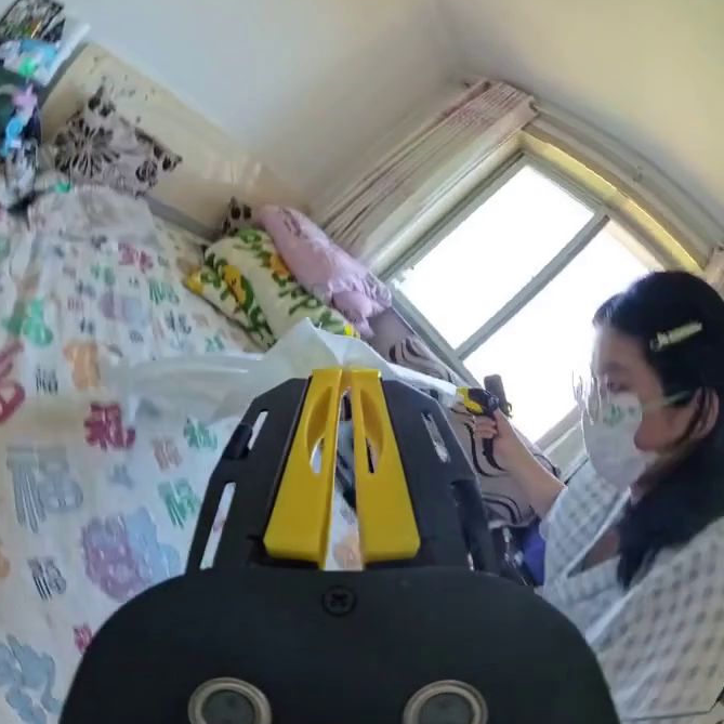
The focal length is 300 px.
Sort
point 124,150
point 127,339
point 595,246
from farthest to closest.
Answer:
point 595,246 → point 124,150 → point 127,339

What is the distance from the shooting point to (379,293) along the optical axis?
56.34 inches

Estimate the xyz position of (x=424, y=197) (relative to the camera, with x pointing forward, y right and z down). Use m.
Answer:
(1.489, 0.346, -0.884)

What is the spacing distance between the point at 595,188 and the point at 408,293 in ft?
4.219

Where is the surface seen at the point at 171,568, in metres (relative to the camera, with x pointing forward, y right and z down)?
(0.351, -0.294, 0.325)

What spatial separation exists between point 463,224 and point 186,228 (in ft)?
5.151

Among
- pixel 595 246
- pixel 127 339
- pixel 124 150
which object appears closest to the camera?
pixel 127 339

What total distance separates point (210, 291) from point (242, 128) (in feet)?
3.265

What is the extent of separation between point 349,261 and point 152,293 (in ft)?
2.721

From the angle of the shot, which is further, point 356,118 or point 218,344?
point 356,118

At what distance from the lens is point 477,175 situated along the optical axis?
1.530 m

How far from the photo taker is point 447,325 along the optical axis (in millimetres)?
1640

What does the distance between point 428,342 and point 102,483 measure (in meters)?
1.494

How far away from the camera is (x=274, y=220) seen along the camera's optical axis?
4.377 ft

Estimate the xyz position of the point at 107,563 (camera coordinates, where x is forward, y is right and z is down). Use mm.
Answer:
(279, -360, 290)

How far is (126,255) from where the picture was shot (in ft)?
2.654

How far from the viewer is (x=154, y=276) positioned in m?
0.870

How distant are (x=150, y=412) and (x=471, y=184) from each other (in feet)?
6.222

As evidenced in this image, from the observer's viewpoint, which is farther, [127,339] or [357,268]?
[357,268]

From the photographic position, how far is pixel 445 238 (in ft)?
5.536

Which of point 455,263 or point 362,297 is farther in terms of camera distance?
point 455,263

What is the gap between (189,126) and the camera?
104.5 centimetres

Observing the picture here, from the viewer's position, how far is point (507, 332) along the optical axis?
1480 millimetres
